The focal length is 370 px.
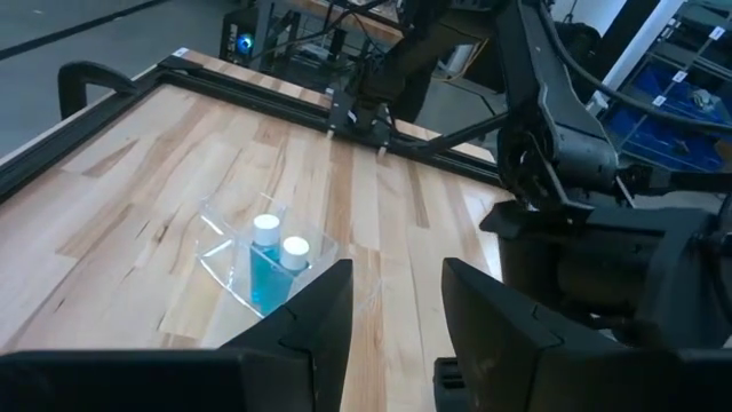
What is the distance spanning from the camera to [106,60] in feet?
7.645

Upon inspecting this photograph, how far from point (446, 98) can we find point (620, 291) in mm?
3706

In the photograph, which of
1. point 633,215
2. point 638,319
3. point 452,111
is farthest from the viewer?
point 452,111

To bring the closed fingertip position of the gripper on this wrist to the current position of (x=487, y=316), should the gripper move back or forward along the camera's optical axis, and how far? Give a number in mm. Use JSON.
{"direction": "back", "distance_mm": 34}

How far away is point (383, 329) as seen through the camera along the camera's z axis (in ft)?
1.338

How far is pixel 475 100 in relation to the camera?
3.936m

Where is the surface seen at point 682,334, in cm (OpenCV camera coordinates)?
(15.4, 6.1, 18.0)

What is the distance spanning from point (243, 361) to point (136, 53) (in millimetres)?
3150

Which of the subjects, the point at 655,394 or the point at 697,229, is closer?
the point at 655,394

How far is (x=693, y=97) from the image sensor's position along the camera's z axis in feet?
12.345

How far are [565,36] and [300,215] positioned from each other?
123.00 inches

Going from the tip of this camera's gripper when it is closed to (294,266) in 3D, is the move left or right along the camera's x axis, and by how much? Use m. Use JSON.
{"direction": "left", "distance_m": 0.075}

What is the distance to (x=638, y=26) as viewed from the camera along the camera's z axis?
59.7 centimetres

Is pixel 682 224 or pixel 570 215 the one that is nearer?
pixel 682 224

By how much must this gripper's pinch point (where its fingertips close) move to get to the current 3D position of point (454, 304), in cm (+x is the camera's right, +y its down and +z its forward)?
(1.2, 0.5, -1.5)

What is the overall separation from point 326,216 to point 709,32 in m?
4.734

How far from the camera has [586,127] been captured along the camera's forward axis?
27.2 centimetres

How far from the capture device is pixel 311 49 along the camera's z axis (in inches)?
120.44

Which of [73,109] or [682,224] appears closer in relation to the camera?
[682,224]

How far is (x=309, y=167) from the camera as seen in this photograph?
60.6cm

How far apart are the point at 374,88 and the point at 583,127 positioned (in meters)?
0.434

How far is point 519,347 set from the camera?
0.064m

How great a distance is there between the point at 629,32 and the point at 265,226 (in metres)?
0.664

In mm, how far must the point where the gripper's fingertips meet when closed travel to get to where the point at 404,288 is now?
367

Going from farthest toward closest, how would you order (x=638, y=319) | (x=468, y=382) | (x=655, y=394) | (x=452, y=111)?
(x=452, y=111) > (x=638, y=319) > (x=468, y=382) > (x=655, y=394)

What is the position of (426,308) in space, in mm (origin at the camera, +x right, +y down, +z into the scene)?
(70, 121, 453)

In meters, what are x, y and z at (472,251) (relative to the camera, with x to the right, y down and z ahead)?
(0.164, 0.065, 0.580)
